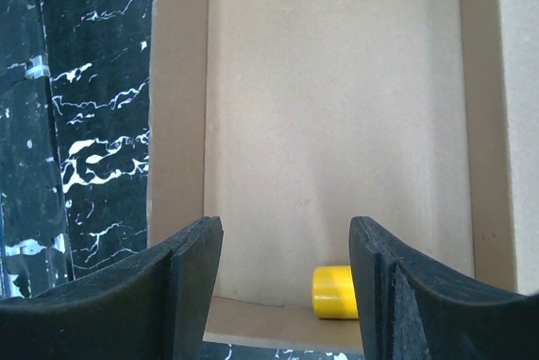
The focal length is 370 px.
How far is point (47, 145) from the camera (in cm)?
31.6
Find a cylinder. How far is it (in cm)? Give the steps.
Pixel: (334, 301)
Endpoints: (335, 266), (335, 318)
Apparent size = 318 - 266 = 52 px
True size: about 2.9 cm
Distance from the camera = focal length * true size / apparent size = 370 * 2.9 / 52 = 20.6 cm
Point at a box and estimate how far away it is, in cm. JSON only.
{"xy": [309, 108], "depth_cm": 25.2}
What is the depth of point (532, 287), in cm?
15.8
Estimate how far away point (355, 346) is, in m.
0.176
